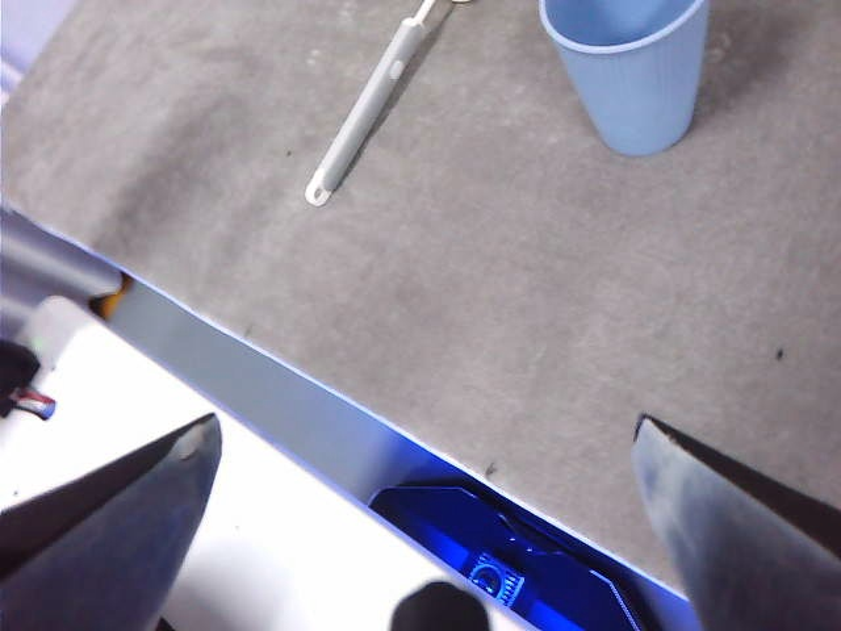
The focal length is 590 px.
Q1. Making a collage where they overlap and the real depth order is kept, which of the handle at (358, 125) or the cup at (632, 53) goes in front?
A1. The cup

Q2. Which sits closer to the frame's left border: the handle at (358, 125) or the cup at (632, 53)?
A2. The handle

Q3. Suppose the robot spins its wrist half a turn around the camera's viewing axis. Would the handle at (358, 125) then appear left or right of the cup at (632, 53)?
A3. Right

